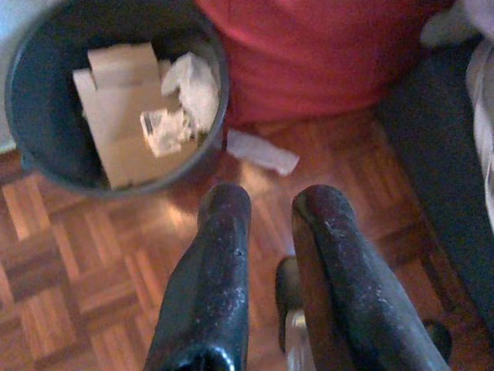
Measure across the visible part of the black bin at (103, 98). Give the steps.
Physical size ~ 30.0 cm
Endpoints: (5, 98), (228, 98)
Apparent size = 228 - 5 = 223 px
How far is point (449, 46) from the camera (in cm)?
46.1
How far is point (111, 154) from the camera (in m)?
0.55
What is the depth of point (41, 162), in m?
0.41
